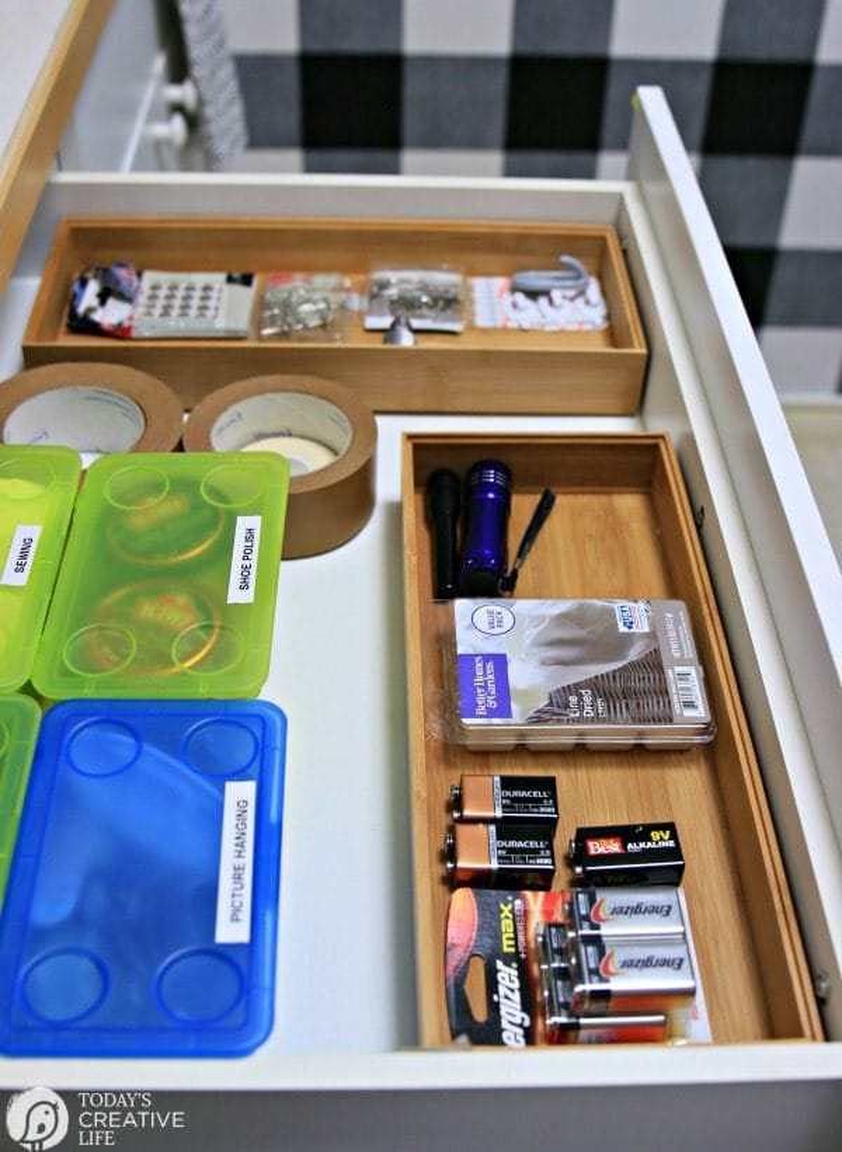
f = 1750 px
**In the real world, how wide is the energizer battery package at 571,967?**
Maybe 6.5 cm.

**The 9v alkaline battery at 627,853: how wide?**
About 2.6 cm.

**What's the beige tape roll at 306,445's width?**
10.4 cm wide.

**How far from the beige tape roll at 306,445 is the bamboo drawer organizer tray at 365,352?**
Somewhere around 6.2 cm.

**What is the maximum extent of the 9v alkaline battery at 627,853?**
Maybe 5.0 cm.

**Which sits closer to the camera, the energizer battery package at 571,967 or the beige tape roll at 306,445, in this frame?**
The energizer battery package, it seems.

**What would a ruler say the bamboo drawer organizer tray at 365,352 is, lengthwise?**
35.3 cm end to end.

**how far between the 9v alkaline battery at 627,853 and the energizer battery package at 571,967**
Straight line: 6.7 cm.

